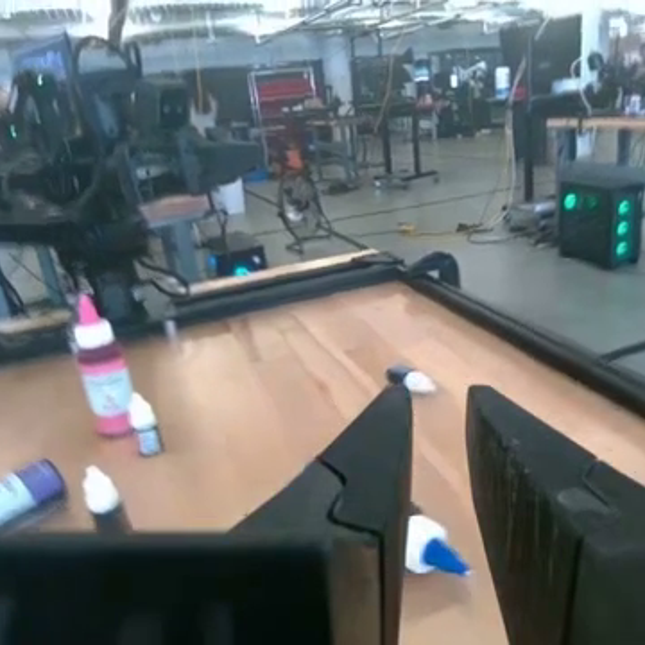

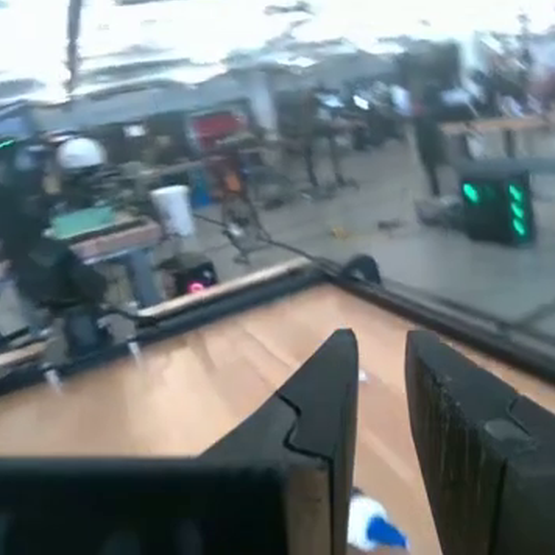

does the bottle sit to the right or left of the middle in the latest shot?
Right
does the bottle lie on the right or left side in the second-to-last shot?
Left
